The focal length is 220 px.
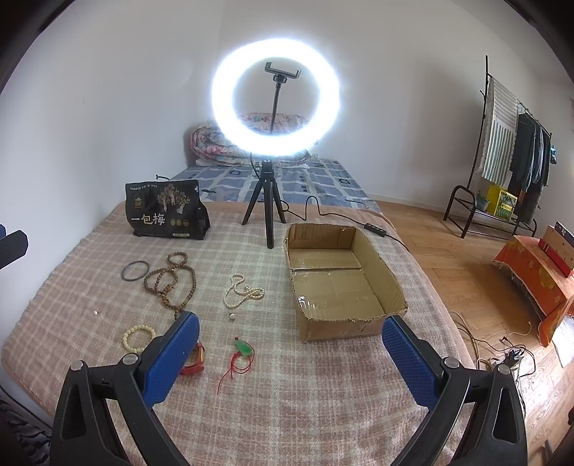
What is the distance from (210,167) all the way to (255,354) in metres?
1.170

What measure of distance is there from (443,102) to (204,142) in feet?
6.506

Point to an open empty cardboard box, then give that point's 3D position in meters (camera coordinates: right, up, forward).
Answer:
[341, 280], at (0.103, -0.061, 0.425)

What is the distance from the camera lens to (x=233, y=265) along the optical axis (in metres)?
0.446

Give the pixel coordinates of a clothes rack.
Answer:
(509, 151)

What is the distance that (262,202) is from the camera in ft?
2.388

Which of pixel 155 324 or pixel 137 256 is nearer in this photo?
pixel 155 324

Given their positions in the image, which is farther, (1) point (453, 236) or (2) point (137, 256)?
(1) point (453, 236)

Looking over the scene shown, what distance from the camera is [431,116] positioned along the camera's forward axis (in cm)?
136.0

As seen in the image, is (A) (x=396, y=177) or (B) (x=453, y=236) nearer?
(B) (x=453, y=236)

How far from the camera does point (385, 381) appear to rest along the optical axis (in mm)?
248

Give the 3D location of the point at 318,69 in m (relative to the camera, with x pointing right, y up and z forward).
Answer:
(0.059, 0.360, 0.329)

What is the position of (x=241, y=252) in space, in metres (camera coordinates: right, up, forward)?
(-0.107, -0.007, 0.488)

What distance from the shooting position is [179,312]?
0.327m

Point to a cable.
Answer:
(341,215)

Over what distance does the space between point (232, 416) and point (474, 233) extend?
7.399ft

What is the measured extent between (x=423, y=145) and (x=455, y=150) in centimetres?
38.4

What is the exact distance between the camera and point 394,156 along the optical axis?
1625 mm

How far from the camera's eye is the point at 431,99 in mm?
1272

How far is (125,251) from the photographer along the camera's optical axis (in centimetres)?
44.3
